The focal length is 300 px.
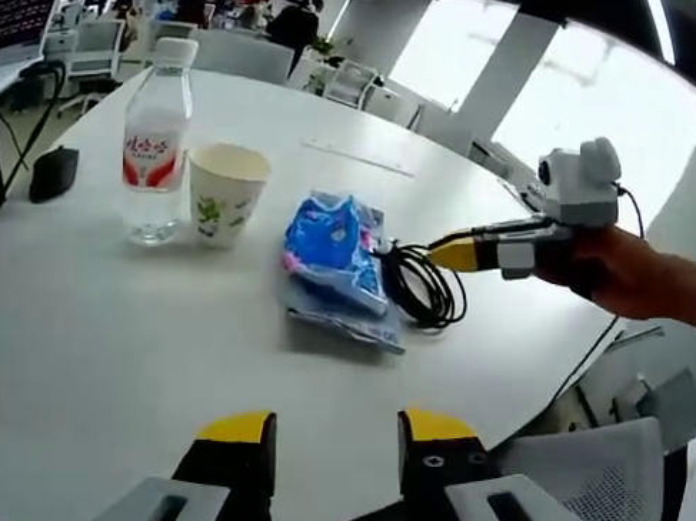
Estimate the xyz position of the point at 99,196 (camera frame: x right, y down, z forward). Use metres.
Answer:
(-0.265, -0.076, 0.238)

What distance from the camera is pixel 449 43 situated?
10.321 feet

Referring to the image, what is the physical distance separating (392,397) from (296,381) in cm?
8.2

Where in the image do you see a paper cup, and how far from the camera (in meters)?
(223, 194), 0.224 meters

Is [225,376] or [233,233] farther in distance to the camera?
[233,233]

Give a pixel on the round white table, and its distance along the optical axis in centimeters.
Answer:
(86, 356), 13.8 centimeters

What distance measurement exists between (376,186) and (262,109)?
36.6 cm

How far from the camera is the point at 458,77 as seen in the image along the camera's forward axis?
123.06 inches

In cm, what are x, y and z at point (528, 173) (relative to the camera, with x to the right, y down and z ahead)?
(170.0, -85.0, 241.5)

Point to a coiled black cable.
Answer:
(422, 284)

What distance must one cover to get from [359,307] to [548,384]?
1.024 feet

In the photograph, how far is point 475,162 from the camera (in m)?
2.269

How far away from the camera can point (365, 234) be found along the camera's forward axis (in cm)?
36.4

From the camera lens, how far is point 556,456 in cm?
18.1

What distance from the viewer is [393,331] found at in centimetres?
26.9

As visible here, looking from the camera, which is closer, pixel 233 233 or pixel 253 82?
pixel 233 233

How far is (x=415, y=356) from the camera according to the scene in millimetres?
272

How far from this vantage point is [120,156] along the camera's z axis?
0.301 m

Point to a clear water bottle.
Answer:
(155,142)

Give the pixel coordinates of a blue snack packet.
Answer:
(332, 263)

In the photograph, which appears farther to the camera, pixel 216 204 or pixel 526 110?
pixel 526 110

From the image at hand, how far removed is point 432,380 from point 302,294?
144 mm
